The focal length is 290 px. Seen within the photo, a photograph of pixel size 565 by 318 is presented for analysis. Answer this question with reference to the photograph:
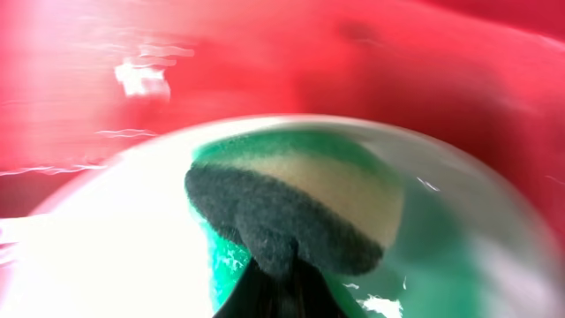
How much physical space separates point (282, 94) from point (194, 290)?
74 millimetres

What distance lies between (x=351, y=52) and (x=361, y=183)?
0.04 meters

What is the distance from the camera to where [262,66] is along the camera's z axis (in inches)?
3.46

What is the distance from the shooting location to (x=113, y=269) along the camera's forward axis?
0.10m

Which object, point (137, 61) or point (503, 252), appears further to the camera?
point (503, 252)

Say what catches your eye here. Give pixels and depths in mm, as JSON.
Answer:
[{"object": "sponge", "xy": [300, 208], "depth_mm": 91}]

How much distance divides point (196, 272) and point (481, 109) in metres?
0.11

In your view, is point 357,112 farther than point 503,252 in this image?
No

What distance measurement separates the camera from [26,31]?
8.1 cm

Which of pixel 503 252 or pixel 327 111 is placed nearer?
pixel 327 111

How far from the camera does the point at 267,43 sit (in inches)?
3.41

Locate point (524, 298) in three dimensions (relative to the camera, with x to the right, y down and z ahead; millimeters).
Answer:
(102, 58, 120)

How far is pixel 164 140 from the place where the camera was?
89 millimetres

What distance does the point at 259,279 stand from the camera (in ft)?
0.23

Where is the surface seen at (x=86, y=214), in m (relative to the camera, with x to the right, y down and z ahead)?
(-0.063, 0.018, 0.092)

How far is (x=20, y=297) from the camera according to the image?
0.10 metres

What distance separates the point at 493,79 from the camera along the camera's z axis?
9.4 centimetres

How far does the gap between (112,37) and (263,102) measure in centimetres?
4.8
